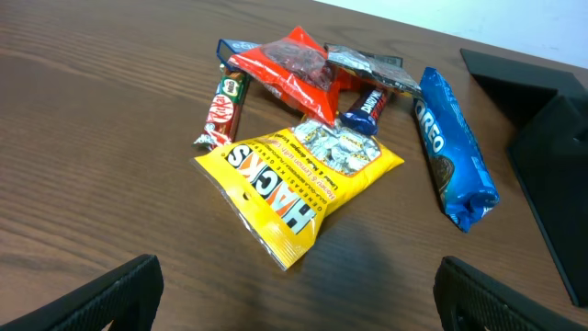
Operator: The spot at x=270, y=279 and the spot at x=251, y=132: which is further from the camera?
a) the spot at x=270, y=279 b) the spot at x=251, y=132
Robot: b)
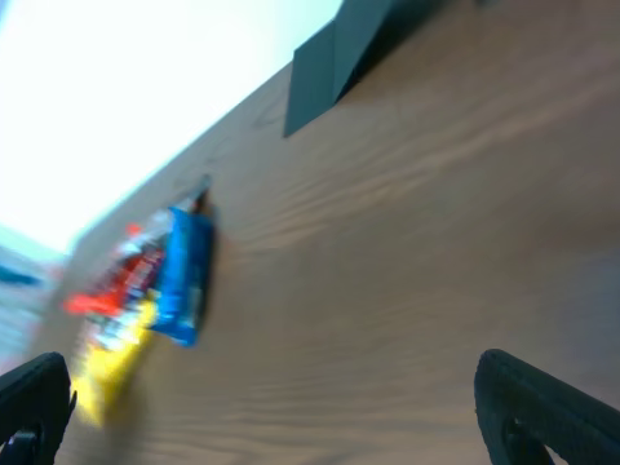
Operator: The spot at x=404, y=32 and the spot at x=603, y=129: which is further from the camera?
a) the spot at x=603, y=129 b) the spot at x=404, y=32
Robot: b)
